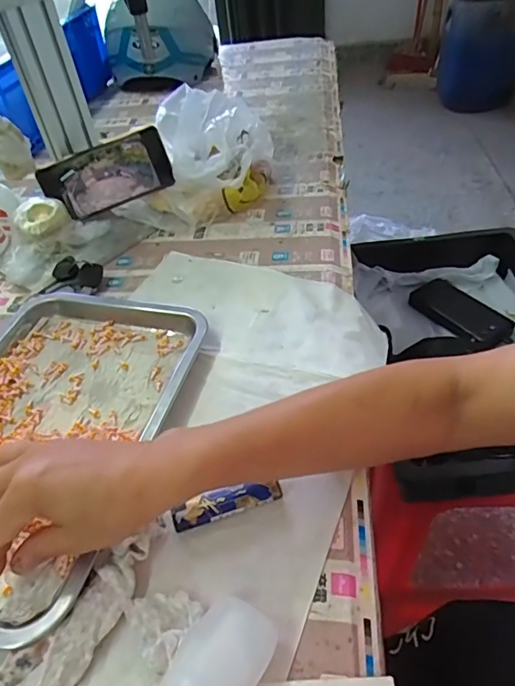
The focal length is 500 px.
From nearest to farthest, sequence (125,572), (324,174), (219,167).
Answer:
(125,572) < (219,167) < (324,174)

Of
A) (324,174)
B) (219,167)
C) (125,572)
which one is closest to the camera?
(125,572)

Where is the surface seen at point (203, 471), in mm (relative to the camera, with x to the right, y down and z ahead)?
(-33, 79, 307)

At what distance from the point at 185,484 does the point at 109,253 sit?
0.40 meters

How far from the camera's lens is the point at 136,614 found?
0.31m

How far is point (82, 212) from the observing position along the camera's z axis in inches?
25.56

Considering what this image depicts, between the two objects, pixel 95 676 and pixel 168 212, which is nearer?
pixel 95 676

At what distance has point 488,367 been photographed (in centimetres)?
32.2

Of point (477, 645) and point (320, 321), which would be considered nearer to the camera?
point (477, 645)

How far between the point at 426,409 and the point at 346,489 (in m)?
0.09

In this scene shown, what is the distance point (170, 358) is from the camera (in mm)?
476

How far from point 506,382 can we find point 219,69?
3.395 ft

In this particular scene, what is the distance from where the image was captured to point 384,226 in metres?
1.80

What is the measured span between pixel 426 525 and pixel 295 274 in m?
0.53

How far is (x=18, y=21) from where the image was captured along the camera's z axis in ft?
1.76

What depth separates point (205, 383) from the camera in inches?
17.68

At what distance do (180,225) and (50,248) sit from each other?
16.1 centimetres

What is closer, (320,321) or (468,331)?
(320,321)

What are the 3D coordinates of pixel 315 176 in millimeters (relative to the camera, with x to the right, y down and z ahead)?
(82, -236, 706)

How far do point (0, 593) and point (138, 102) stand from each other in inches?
36.63

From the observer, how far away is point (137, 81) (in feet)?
3.28

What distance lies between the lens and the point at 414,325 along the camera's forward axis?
79.4 cm

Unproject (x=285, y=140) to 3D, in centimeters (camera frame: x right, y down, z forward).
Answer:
(4.5, -32.3, 79.3)
